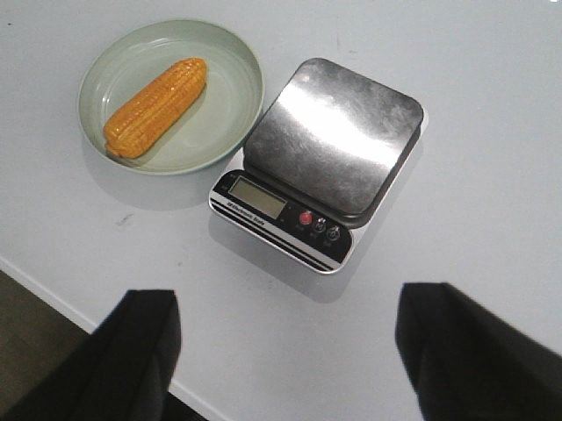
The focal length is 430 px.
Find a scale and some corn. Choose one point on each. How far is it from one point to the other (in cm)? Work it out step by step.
Scale: at (309, 179), depth: about 39.6 cm
Corn: at (137, 124), depth: about 42.3 cm
Difference across the image: about 17.5 cm
Depth difference = 42.3 - 39.6 = 2.7 cm
Total distance = sqrt(difference across the image^2 + depth difference^2) = sqrt(17.5^2 + 2.7^2) = 17.7 cm
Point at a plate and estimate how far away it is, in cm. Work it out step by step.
Position in the image: (212, 129)
Edge pixels: (79, 97), (262, 97)
Size in pixels = 262 - 79 = 183 px
Actual size: about 19.5 cm
Depth = focal length * actual size / size in pixels = 430 * 19.5 / 183 = 45.8 cm
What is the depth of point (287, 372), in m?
0.37
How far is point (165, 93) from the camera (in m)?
0.44
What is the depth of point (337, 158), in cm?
40.3
